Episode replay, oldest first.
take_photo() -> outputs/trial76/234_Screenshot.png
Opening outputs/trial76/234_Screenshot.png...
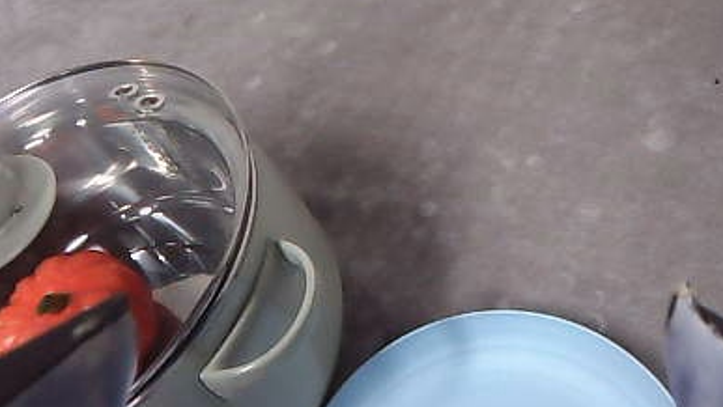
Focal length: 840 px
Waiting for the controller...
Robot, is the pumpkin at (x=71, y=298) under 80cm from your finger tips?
yes
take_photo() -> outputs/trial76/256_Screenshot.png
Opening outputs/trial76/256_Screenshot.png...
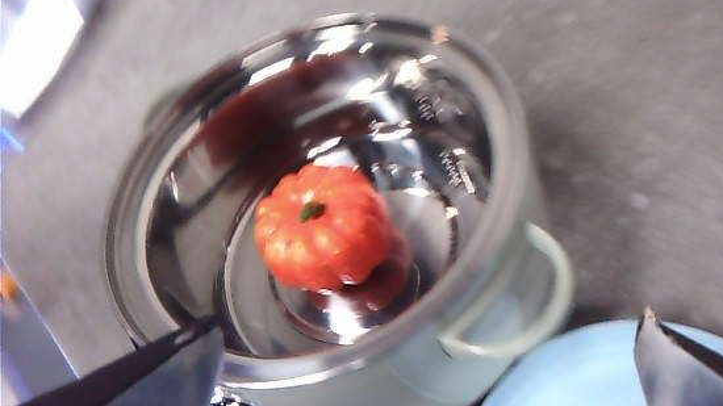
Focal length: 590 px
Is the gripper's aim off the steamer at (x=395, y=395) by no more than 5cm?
no
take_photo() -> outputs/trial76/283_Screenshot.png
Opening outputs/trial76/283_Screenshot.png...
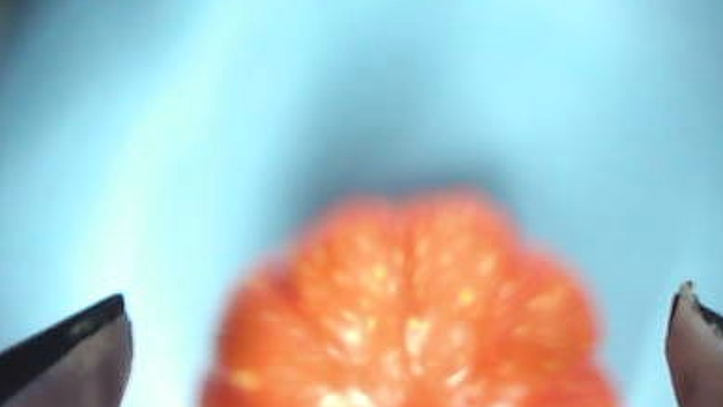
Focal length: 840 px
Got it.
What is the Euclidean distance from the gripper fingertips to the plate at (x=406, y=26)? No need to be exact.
8cm
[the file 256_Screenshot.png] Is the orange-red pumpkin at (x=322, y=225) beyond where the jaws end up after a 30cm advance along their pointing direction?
no
